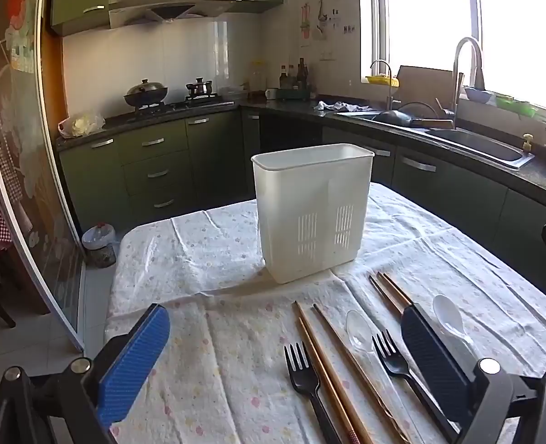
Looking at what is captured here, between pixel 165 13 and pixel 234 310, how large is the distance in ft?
7.172

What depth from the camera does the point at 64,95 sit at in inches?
61.83

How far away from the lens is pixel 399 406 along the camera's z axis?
199 mm

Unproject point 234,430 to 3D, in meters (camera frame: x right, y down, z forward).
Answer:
(-0.036, 0.180, 0.194)

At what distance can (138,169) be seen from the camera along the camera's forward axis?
66.51 inches

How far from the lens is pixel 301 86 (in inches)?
74.70

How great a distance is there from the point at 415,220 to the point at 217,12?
2291mm

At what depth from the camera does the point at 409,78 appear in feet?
4.050

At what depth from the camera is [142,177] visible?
5.686 feet

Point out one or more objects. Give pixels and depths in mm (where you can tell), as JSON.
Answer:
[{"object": "flowered cloth", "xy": [218, 409], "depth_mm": 212}, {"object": "black fork", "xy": [320, 409], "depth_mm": 207}, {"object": "white utensil holder", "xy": [311, 213], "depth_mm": 326}, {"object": "white spoon", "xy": [449, 317], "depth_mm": 279}, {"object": "clear plastic spoon", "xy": [359, 333]}, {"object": "desk", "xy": [205, 259], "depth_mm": 423}]

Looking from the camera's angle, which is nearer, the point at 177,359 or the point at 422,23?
the point at 177,359

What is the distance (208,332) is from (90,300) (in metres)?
1.434

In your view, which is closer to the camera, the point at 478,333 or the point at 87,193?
the point at 478,333

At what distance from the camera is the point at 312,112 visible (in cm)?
125.1

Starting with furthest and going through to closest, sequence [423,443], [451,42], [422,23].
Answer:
1. [422,23]
2. [451,42]
3. [423,443]

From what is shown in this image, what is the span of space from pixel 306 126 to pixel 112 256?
1.413 meters

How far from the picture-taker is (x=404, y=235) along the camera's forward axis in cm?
45.1

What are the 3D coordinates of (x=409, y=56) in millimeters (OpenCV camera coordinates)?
(790, -981, 1302)
